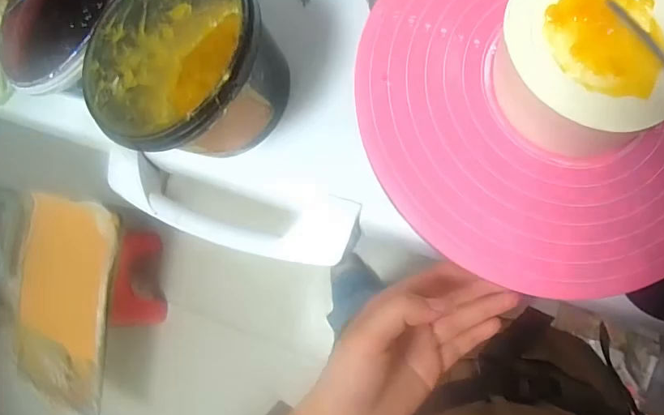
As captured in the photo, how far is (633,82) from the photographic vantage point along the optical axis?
0.751ft

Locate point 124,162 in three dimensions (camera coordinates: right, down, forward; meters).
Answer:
(-0.243, -0.056, 0.542)

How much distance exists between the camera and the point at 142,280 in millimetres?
1472

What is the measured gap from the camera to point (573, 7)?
0.239 meters

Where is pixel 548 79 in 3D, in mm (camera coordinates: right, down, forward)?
(111, -70, 239)

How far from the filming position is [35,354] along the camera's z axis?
4.226ft

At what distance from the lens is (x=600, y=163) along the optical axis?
29.5 centimetres

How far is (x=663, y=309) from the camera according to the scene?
1.262 ft

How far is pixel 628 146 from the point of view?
0.293 metres

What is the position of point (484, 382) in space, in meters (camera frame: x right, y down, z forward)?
(0.114, 0.133, 0.348)

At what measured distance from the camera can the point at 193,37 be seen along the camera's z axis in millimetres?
371

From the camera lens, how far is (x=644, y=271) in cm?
28.5

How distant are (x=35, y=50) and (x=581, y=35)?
0.591 m
